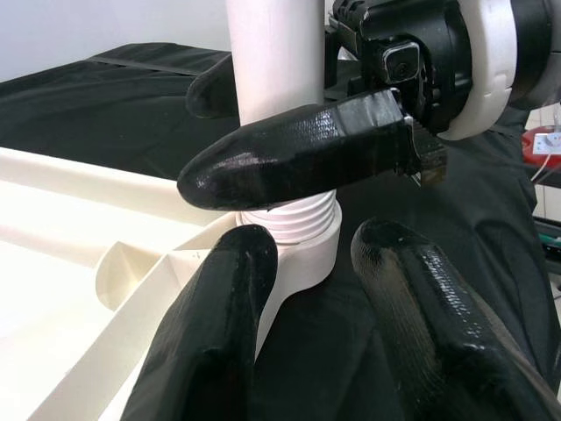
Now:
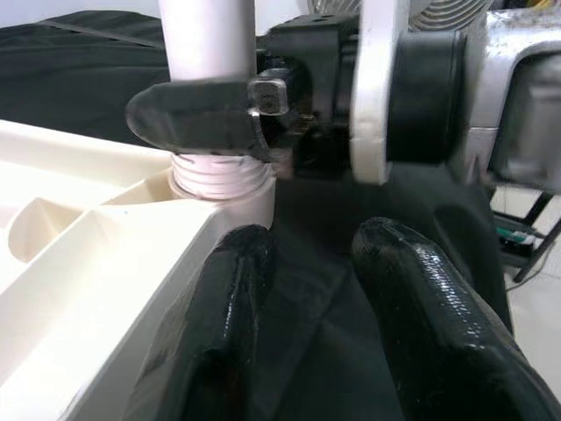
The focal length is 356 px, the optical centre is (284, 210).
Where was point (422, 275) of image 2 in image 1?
on the gripper
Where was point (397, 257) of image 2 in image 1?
on the gripper
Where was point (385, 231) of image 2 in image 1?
on the gripper
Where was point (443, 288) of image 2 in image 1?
on the gripper
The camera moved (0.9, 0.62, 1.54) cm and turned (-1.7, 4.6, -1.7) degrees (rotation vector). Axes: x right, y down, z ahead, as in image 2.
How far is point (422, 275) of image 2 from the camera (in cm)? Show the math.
Same point in image 1: it moves with the camera, so can't triangulate
Depth ≈ 6.6 cm
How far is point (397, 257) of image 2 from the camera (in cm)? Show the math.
Same point in image 1: it moves with the camera, so can't triangulate
Depth ≈ 7.3 cm
